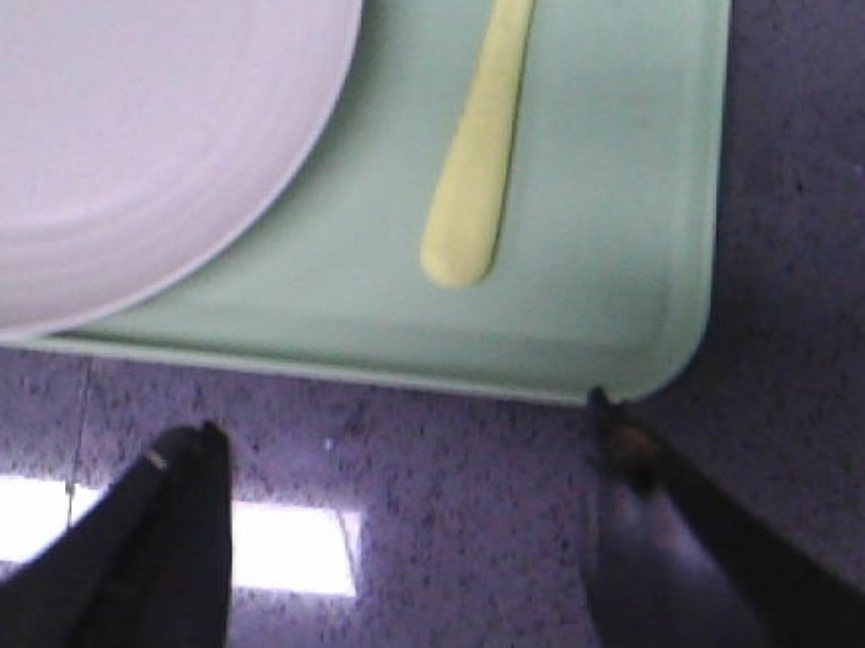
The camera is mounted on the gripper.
What is the depth gap between the gripper fingertips and the light-green tray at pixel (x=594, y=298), along the approach direction only? Roughly is fine. -> 7 inches.
left or right for the light-green tray -> Right.
